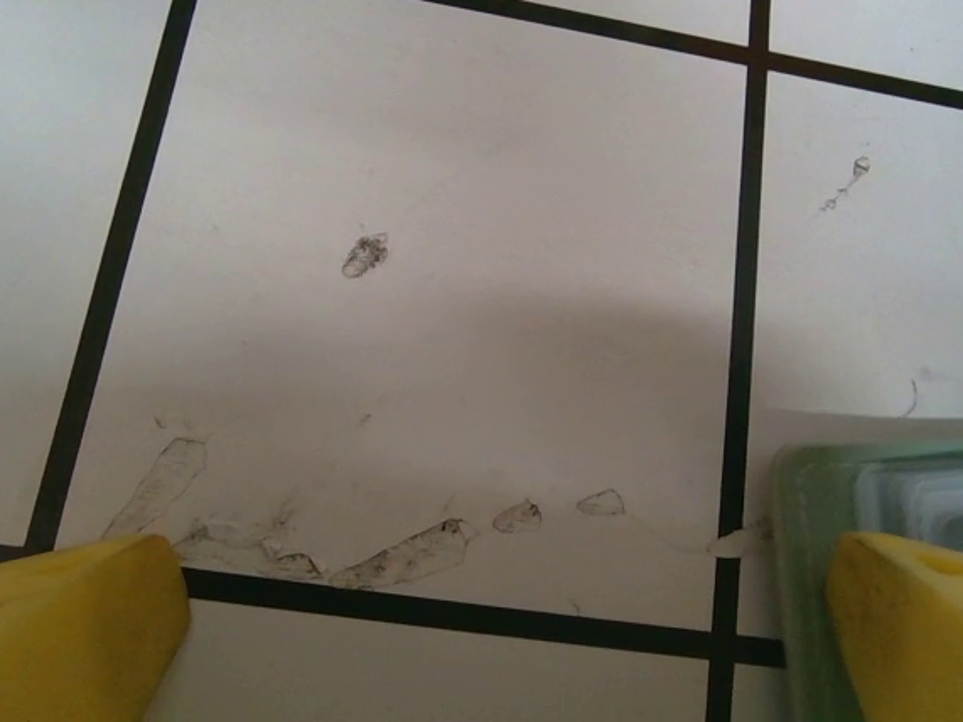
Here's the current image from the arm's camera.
EE-frame delta to the white tile at 59,12 (cm; positive means left and down and forward): +7.1, -6.9, +4.9
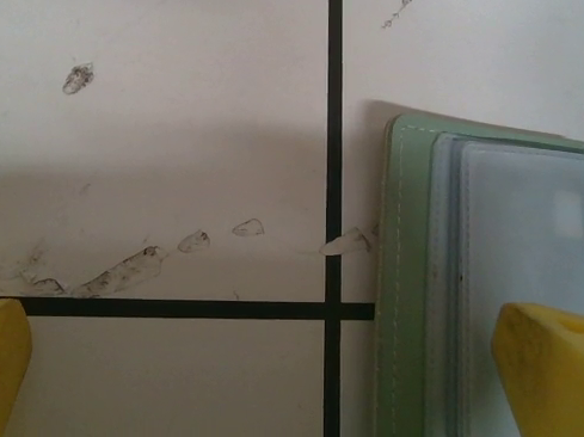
EE-frame delta to the white tile at 194,133 (cm; positive means left and down and forward): +1.6, -2.7, +3.4
